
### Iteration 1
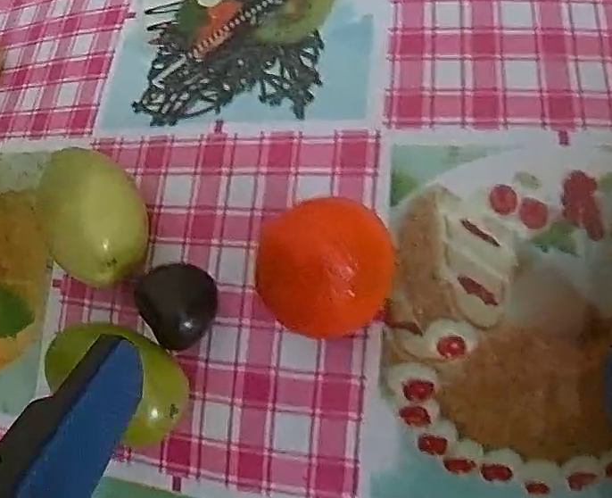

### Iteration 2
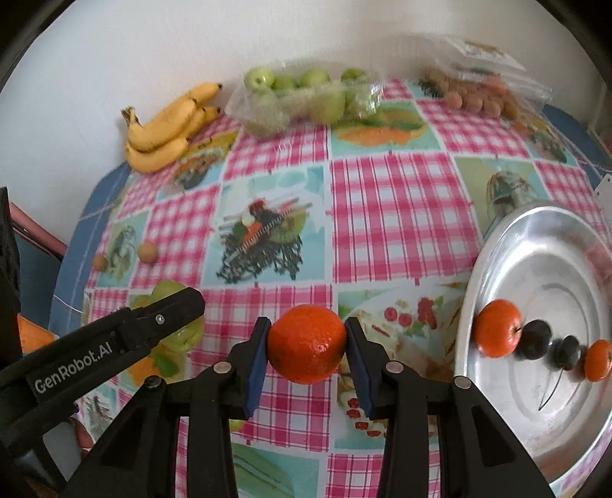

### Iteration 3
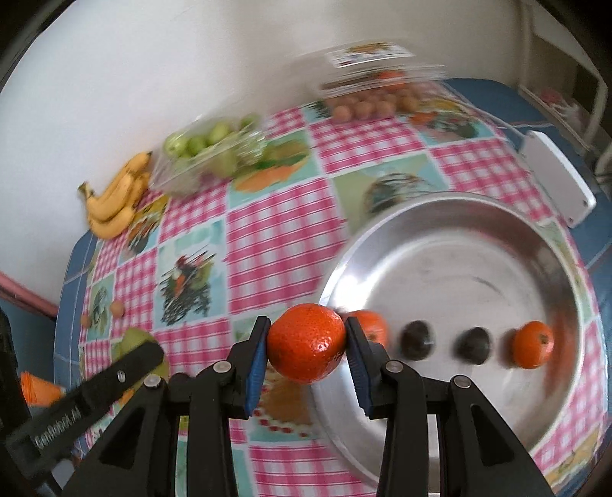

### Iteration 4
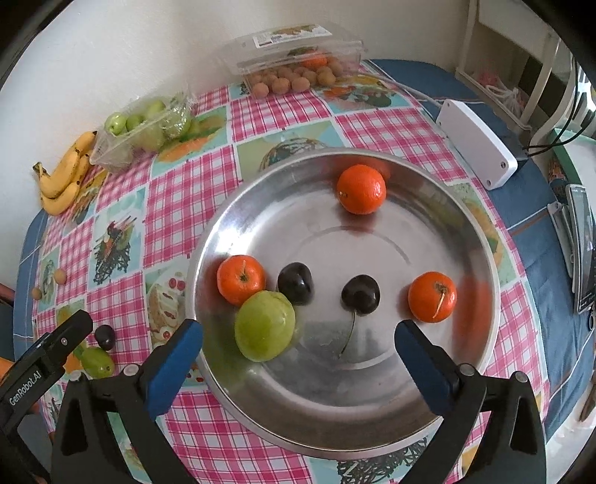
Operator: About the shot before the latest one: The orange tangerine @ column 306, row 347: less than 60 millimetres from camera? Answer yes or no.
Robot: no
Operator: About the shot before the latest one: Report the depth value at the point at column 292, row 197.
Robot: Close to 244 millimetres.
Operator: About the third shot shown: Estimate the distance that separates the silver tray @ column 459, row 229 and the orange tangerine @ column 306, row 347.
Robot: They're about 163 millimetres apart.
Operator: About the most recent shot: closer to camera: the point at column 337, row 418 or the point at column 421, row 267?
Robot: The point at column 337, row 418 is closer.
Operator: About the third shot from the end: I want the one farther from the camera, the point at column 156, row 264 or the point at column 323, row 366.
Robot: I think the point at column 156, row 264.
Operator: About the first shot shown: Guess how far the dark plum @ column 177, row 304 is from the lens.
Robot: Depth: 167 millimetres.
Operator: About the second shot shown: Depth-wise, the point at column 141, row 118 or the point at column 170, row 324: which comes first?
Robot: It's the point at column 170, row 324.
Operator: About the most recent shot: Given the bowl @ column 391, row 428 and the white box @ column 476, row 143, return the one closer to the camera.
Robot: The bowl, it seems.
